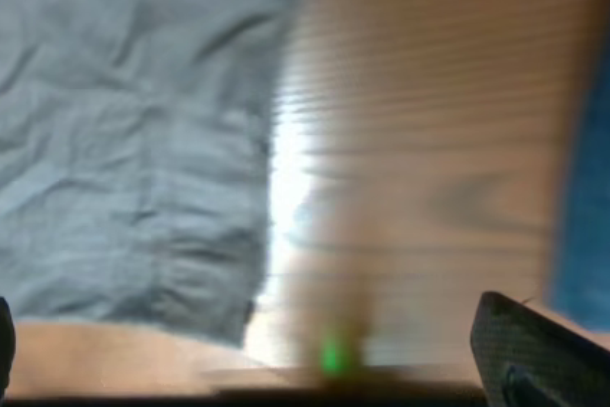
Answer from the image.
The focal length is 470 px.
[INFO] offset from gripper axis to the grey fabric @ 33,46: 4 in to the left and 1 in up.
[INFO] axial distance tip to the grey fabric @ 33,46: 6 in.
